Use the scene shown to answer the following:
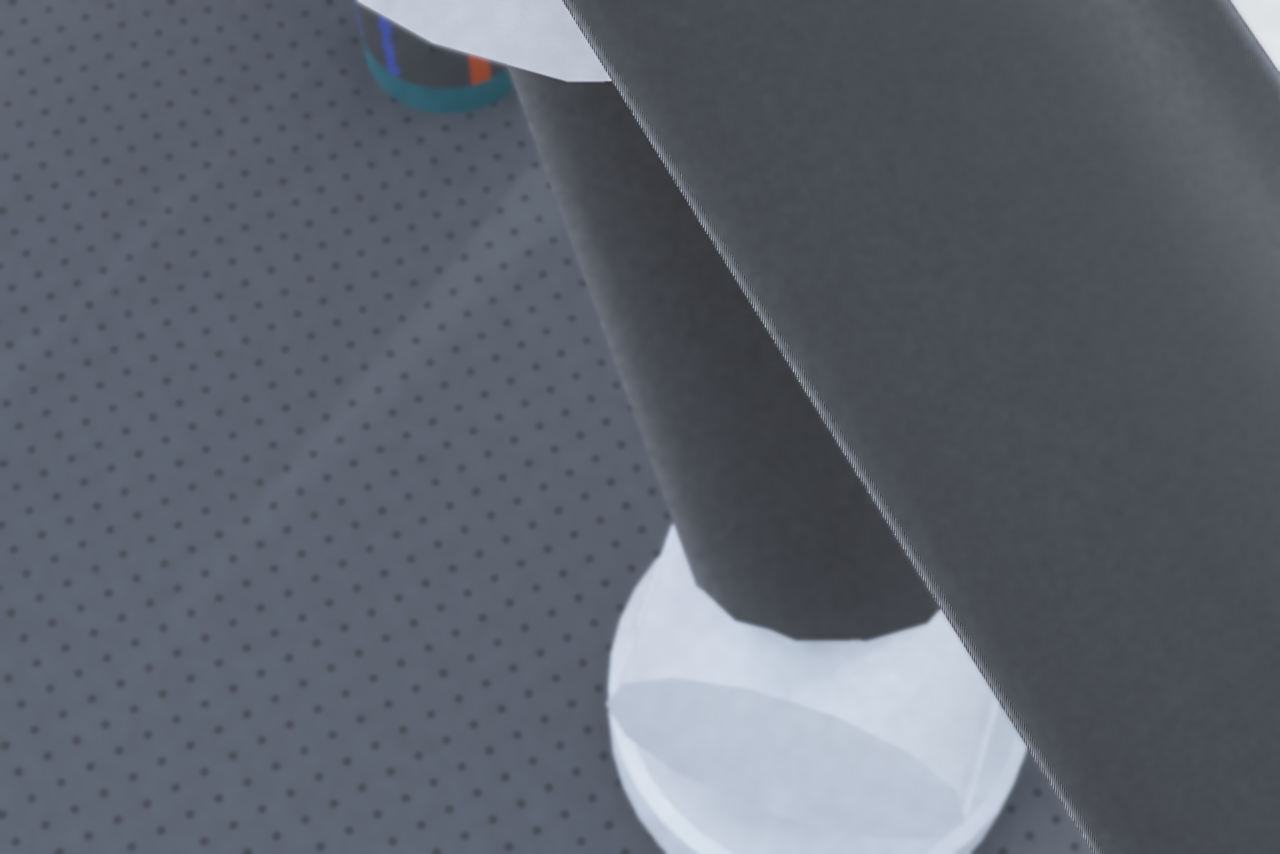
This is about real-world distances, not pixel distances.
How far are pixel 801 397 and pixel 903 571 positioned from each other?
9.2 cm

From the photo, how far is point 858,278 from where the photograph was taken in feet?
0.877

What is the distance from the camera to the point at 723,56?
0.272 meters

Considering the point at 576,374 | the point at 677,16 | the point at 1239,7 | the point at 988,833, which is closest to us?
the point at 677,16

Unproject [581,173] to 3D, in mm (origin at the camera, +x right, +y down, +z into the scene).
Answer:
(-10, -42, 382)

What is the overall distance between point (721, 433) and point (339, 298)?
320 millimetres

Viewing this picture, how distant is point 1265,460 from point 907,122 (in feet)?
0.179

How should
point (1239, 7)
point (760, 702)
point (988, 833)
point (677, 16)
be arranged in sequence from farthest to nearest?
point (1239, 7) > point (988, 833) > point (760, 702) > point (677, 16)

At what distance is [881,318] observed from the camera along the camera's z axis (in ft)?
0.875

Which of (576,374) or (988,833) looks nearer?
(988,833)

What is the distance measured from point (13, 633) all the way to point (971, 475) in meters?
0.491

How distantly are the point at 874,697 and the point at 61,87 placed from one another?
0.395m

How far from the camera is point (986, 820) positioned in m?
0.638

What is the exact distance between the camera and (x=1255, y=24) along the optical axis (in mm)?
779

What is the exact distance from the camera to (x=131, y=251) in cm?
75.2

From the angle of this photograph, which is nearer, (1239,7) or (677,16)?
(677,16)

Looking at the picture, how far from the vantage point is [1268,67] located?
0.912 ft

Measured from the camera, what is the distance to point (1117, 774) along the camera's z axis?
26.3cm

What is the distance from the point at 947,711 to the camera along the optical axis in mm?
541

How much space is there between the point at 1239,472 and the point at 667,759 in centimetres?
36.0

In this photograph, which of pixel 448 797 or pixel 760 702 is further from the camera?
pixel 448 797

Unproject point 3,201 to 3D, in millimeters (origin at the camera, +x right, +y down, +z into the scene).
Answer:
(-209, -74, 760)

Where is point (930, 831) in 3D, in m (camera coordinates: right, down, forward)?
(0.072, 0.101, 0.575)
